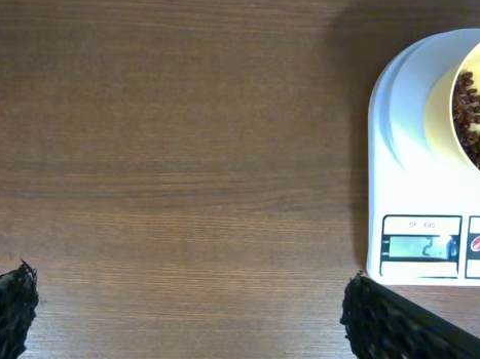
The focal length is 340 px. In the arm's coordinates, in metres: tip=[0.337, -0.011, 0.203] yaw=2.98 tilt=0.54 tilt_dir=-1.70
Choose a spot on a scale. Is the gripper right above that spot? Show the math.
Scale: at (445, 213)
Where the gripper would land: (198, 230)
Gap right in the image ≈ 0.213 m
Gap up in the image ≈ 0.018 m
Image right, in the arm's axes = (cos(yaw), sin(yaw)) = (cos(2.98), sin(2.98)) = (-0.987, 0.161)
Image up, in the arm's axes = (-sin(yaw), cos(yaw)) = (-0.161, -0.987)
Move = gap right × image right + gap up × image up = 0.213 × (-0.987, 0.161) + 0.018 × (-0.161, -0.987) = (-0.213, 0.017) m
Goal = tip + move = (0.337, -0.011) + (-0.213, 0.017) = (0.124, 0.006) m
Length of the move = √((-0.213)² + 0.017²) = 0.214 m
Lined up (within 0.02 m)? 0.214 ≥ 0.02, so no
